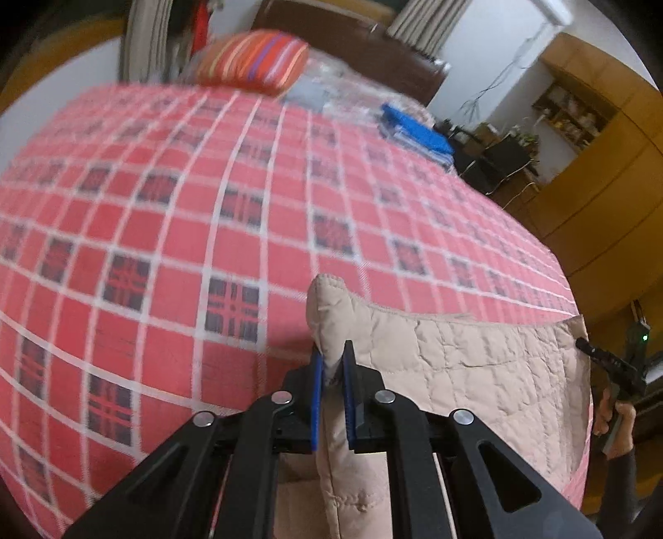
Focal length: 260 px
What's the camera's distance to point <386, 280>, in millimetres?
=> 242 millimetres
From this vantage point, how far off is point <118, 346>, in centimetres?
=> 12.1 centimetres
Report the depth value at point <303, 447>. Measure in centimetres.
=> 6.4 centimetres
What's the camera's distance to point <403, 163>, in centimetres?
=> 40.1 centimetres
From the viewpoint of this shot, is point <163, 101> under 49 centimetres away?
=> yes
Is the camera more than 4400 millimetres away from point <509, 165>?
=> no
